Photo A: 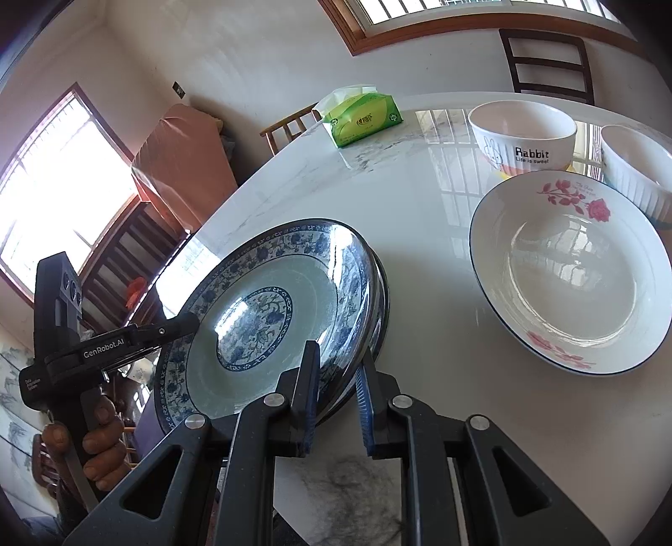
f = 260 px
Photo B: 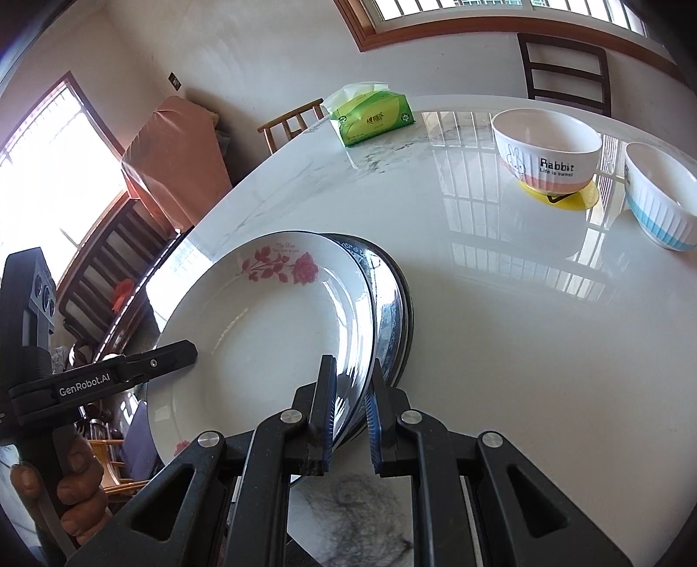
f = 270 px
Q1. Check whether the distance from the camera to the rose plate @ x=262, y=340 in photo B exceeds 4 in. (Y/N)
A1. Y

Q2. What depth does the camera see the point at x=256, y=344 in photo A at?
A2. Approx. 7.3 in

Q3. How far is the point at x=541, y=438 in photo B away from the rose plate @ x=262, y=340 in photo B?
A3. Approx. 7.2 in

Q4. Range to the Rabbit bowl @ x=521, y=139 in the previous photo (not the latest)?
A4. Approx. 5.6 in

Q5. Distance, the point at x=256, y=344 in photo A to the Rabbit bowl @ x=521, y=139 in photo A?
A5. Approx. 10.5 in

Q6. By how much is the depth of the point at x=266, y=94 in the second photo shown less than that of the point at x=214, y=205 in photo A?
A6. 24.4 in

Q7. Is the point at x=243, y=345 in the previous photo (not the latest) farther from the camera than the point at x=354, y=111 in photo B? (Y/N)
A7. N

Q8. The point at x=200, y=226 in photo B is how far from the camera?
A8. Approx. 19.4 in

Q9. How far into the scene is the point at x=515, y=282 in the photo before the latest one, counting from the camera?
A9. Approx. 5.9 in

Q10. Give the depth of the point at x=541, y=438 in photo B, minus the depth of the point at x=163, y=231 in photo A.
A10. -83.1 in

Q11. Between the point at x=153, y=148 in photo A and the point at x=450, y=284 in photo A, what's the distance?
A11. Approx. 96.9 in

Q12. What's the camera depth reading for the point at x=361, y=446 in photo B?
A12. Approx. 5.6 in

